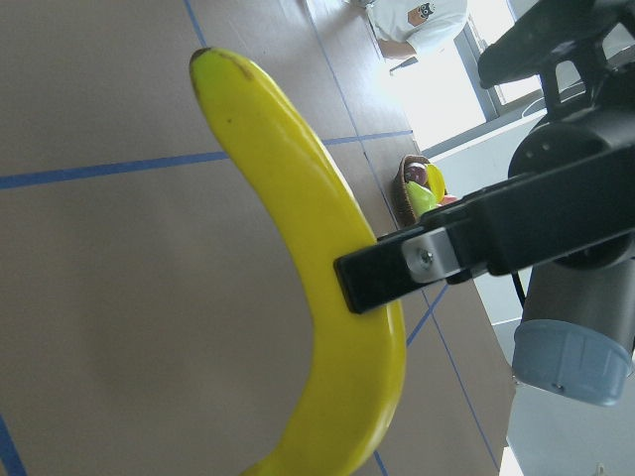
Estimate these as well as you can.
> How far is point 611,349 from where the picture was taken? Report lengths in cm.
About 32.2 cm
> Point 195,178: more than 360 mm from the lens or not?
Yes
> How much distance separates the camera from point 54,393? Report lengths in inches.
About 13.3 in
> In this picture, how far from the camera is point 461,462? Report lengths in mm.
About 886 mm
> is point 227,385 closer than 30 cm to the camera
No
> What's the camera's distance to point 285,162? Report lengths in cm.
About 18.4 cm
